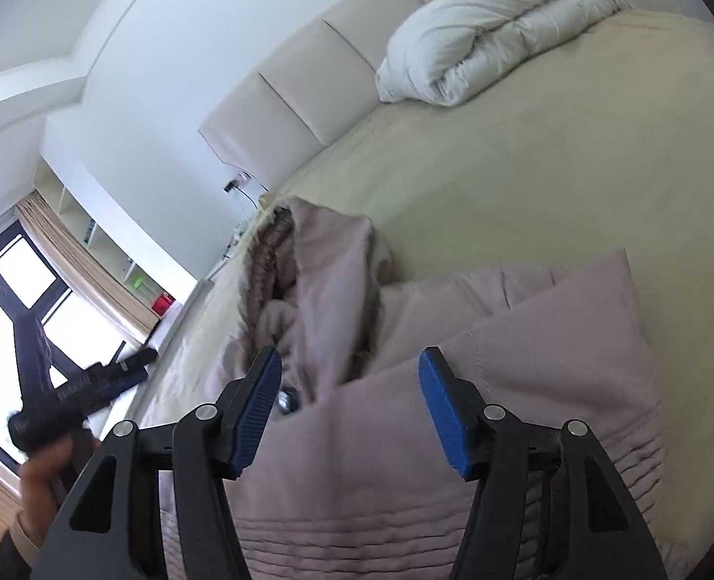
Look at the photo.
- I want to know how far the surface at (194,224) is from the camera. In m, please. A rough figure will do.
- Roughly 1.86 meters
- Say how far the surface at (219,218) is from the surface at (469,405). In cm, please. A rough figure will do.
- Roughly 209 centimeters
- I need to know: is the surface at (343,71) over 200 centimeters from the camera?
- No
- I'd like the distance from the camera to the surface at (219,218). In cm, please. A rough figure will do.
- Roughly 187 centimeters
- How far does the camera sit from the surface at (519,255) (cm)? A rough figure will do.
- Roughly 21 centimeters
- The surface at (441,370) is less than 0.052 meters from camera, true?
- No
